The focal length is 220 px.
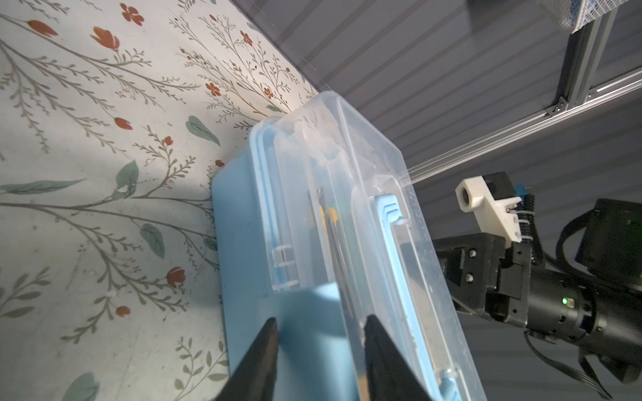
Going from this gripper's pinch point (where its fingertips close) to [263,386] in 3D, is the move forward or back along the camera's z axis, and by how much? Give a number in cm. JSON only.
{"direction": "back", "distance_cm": 2.4}

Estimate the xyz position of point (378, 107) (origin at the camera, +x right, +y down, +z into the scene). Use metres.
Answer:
(0.139, -0.213, 0.547)

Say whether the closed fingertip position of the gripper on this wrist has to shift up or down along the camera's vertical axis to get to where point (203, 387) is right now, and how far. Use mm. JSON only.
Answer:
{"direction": "down", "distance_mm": 59}

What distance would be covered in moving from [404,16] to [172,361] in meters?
0.512

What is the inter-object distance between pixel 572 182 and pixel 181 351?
2.694 ft

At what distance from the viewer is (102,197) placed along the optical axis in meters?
0.134

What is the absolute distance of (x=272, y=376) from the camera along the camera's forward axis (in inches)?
3.21

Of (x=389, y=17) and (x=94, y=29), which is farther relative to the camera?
(x=389, y=17)

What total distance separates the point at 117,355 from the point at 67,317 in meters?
0.029

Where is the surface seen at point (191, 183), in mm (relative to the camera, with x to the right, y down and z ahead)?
(-103, -13, 180)

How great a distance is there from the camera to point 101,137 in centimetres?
14.3

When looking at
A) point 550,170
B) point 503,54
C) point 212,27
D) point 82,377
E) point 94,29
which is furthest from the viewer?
point 550,170

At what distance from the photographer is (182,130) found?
0.188 m

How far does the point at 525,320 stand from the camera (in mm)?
177

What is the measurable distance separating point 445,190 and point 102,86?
0.804 metres

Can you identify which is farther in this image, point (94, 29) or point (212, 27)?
point (212, 27)

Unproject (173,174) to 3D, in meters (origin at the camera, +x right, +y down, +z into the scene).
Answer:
(-0.112, -0.019, 0.171)

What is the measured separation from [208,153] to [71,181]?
90 mm

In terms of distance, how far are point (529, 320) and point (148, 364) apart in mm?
294

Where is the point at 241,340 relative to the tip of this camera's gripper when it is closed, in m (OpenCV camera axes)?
(-0.052, 0.035, 0.055)

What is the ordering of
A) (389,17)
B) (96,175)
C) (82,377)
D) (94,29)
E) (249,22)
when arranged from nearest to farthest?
(82,377) < (96,175) < (94,29) < (249,22) < (389,17)

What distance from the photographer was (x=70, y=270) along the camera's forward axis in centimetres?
11.5

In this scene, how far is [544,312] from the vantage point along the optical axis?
0.642 feet

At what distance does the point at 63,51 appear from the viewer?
0.142m

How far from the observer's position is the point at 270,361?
78 mm

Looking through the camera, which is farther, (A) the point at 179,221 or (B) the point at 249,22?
(B) the point at 249,22

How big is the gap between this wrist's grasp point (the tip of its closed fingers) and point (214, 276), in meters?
0.111
